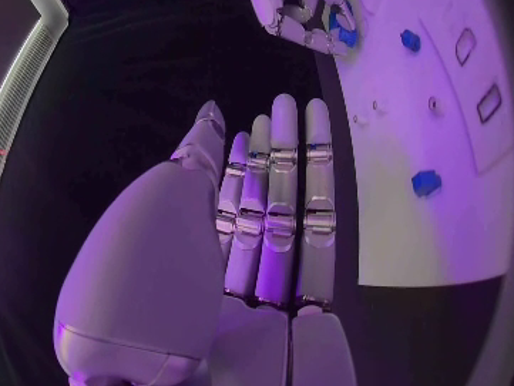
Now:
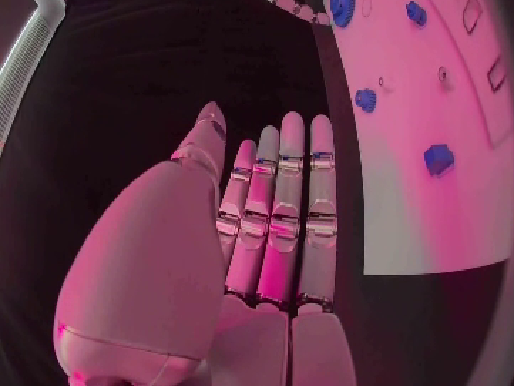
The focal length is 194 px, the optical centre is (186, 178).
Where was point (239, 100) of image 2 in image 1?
[239, 110]
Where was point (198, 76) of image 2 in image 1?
[199, 86]
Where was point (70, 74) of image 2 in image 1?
[73, 84]
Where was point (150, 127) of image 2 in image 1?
[152, 137]
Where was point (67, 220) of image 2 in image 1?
[71, 227]
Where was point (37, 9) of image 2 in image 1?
[40, 19]
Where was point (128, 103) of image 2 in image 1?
[131, 113]
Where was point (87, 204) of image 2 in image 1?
[91, 212]
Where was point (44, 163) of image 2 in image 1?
[48, 171]
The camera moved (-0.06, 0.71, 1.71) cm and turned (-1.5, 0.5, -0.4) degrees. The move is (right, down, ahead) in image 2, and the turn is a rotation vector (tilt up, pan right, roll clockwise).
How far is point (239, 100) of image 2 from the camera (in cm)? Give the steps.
Match in image 1: (239, 110)
Lens distortion: too large to triangulate
Estimated depth ≈ 65.2 cm
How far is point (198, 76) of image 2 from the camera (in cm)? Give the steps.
Match in image 1: (199, 86)
Lens distortion: too large to triangulate
Estimated depth ≈ 71.8 cm
